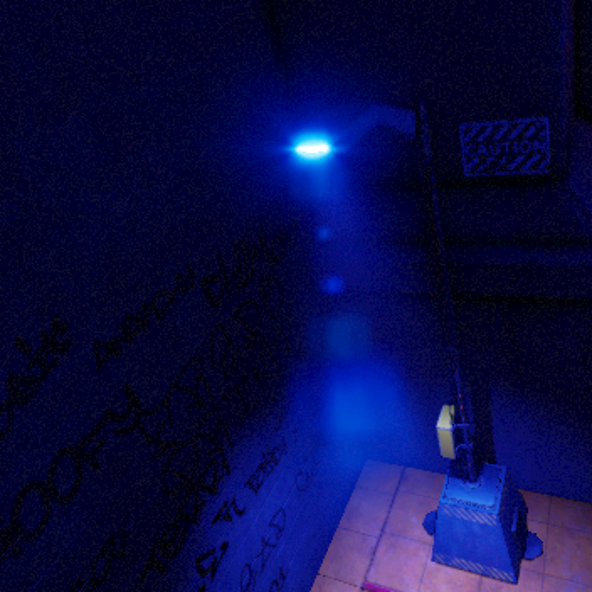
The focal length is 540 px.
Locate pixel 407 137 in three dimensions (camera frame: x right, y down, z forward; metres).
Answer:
(0.83, -1.18, 3.83)

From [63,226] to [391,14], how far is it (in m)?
3.78

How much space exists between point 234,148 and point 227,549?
4.05m

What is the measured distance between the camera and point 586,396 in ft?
20.6

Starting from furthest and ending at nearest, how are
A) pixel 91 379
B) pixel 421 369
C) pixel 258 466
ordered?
pixel 421 369 → pixel 258 466 → pixel 91 379

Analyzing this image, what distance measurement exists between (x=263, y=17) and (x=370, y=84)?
1.38m

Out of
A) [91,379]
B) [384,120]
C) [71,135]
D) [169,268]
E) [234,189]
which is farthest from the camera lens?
[234,189]

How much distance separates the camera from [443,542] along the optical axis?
697cm

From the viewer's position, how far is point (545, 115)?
510 centimetres

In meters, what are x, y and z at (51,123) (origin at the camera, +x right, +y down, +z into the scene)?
(-1.65, -1.18, 3.67)

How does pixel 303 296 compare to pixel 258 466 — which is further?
pixel 303 296

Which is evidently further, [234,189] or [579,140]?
[579,140]

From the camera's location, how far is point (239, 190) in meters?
5.51

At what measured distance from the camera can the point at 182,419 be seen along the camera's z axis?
5.00 meters

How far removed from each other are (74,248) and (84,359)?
0.81 m

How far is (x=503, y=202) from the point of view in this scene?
5671 mm

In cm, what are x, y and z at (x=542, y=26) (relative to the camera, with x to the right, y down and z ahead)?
(229, -251, 468)

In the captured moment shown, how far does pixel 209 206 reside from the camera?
512 centimetres

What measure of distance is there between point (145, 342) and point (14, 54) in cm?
228

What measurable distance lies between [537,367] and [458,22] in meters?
4.00

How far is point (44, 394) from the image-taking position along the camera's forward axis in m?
3.80

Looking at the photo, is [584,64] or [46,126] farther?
[584,64]

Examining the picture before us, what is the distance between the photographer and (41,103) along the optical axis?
359cm
